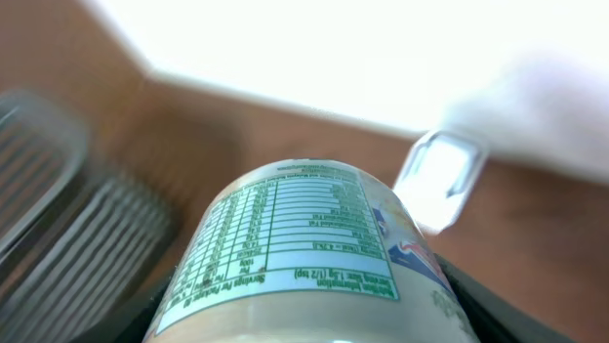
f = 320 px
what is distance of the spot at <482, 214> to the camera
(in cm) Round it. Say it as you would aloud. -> fifty centimetres
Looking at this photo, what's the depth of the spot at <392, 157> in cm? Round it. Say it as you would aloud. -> fifty-eight centimetres
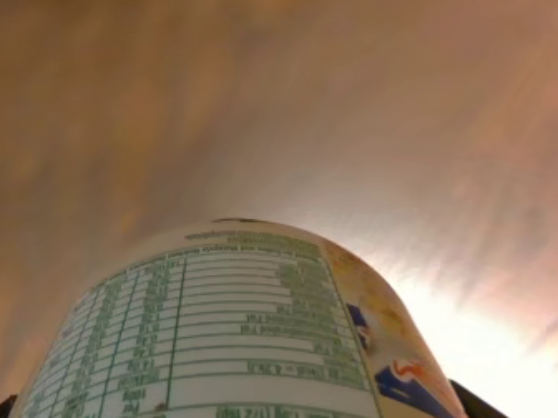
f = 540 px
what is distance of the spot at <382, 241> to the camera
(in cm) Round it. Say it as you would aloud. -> twenty-six centimetres
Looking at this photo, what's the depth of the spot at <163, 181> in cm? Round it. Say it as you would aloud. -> twenty-three centimetres
